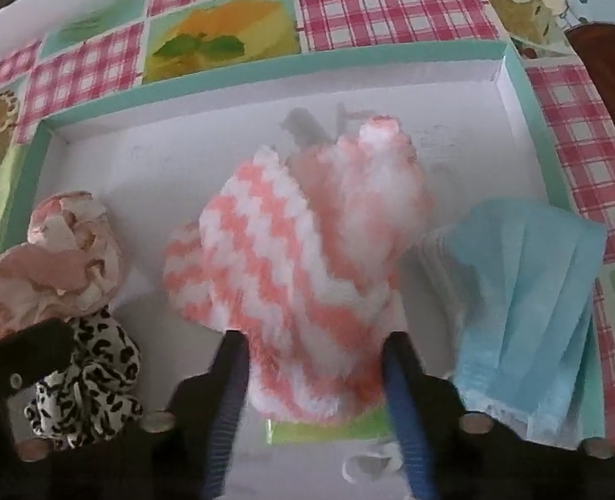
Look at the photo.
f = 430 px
depth of the blue face mask located at x=525, y=296
A rough figure will do. -> 134 mm.
How far from the camera would you say the spot at x=85, y=17 is? A rough figure will do. -> 307 mm.
which is nearer, the spot at x=427, y=134 or the pink-and-white zigzag cloth located at x=304, y=254 -> The pink-and-white zigzag cloth located at x=304, y=254.
So which is further, the leopard-print cloth located at x=89, y=378 or the spot at x=360, y=250? -> The leopard-print cloth located at x=89, y=378.
Tell me: the shallow teal-rimmed tray located at x=275, y=78 or the pink crumpled cloth located at x=53, y=268, which is nearer the camera? -> The pink crumpled cloth.
Say the depth of the spot at x=462, y=175. A rough figure will do. -> 196 mm.
